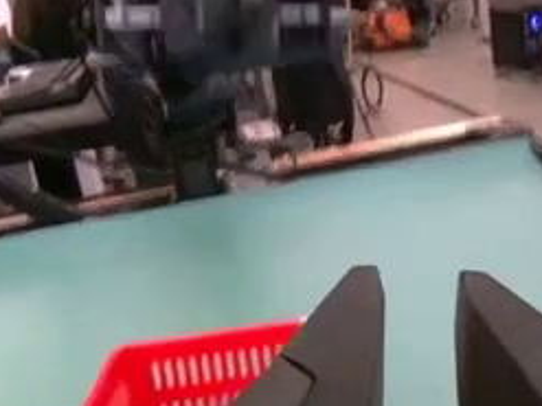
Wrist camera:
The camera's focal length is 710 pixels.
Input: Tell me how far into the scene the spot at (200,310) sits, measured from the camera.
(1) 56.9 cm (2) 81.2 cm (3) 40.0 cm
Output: (1) 56.9 cm
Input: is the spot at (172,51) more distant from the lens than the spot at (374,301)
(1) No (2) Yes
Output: (2) Yes
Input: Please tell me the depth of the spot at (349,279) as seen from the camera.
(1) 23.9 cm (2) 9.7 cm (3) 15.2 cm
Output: (2) 9.7 cm
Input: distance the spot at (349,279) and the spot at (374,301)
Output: 0.8 cm.
